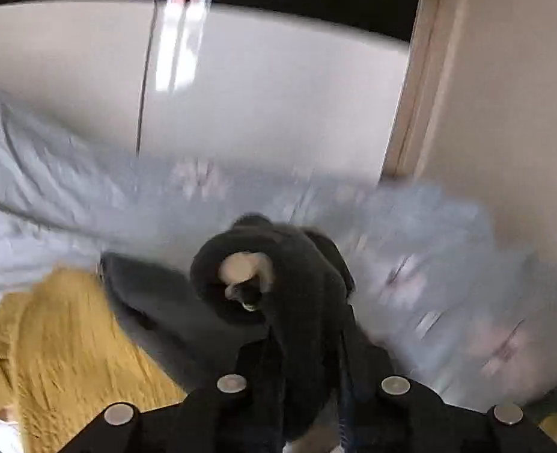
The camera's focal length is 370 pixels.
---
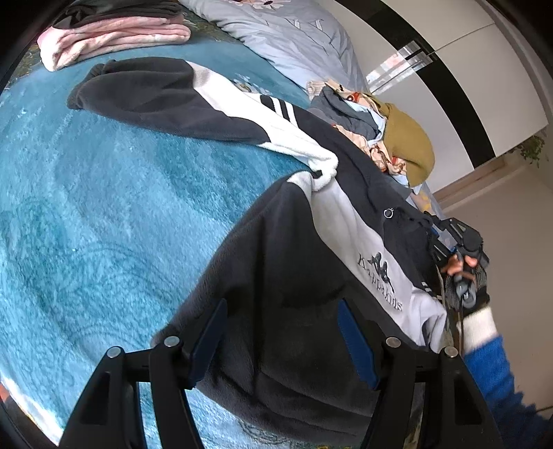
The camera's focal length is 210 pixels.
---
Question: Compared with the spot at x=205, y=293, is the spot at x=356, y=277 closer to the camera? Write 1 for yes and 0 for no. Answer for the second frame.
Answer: 0

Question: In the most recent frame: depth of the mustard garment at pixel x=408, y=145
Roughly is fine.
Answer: It's about 0.4 m away.

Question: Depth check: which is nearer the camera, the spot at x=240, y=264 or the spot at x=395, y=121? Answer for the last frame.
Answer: The spot at x=240, y=264 is closer.

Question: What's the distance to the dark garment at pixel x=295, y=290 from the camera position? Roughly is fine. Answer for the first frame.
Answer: 0.1 m or so.

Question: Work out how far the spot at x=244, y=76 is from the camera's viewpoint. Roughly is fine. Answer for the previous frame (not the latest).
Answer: 1.3 m, roughly.

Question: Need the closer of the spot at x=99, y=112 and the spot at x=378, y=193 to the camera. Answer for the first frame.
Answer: Should be the spot at x=378, y=193.

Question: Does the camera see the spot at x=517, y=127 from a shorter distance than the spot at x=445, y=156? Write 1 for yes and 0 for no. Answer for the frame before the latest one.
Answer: 1

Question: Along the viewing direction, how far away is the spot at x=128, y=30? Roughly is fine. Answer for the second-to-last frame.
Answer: 1.1 m.

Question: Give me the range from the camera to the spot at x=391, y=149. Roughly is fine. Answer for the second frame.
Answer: 0.4 m or so.

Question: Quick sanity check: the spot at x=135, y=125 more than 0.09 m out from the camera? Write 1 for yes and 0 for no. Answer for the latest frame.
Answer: 1

